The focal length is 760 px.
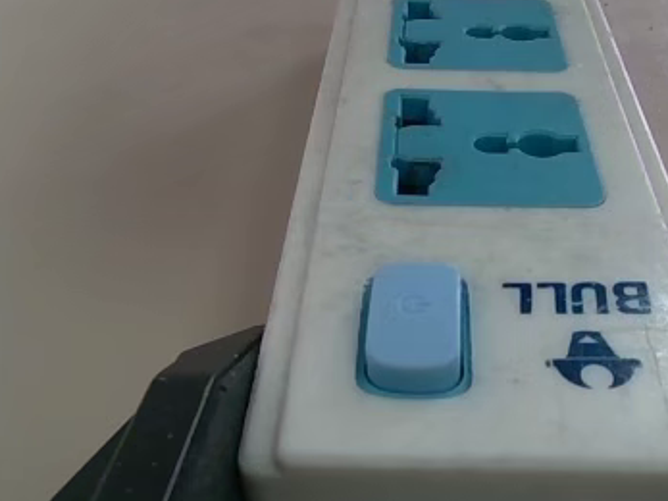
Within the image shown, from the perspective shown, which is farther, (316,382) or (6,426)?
(6,426)

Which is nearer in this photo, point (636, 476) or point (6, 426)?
point (636, 476)

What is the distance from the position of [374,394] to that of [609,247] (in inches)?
1.56

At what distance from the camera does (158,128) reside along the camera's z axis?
18.9 centimetres

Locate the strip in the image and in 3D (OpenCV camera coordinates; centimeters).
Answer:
[501, 216], at (2.4, -0.5, 10.5)

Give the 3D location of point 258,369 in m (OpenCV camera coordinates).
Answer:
(-0.009, 0.014, 0.090)

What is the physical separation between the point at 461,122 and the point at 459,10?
43 millimetres

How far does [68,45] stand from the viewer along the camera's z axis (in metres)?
0.224

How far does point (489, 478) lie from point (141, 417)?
3.6 cm

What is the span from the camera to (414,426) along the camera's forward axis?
0.260ft

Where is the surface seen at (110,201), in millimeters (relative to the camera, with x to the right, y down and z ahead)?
(-47, -10, 167)

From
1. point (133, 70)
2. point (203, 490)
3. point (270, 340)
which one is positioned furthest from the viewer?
point (133, 70)

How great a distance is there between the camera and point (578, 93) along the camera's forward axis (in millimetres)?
130

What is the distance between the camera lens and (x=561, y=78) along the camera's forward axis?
0.135 m

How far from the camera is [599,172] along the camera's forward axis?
0.370 ft

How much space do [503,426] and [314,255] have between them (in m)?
0.036

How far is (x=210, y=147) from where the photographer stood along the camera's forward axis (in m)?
0.182

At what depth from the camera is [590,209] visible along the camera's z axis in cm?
10.6
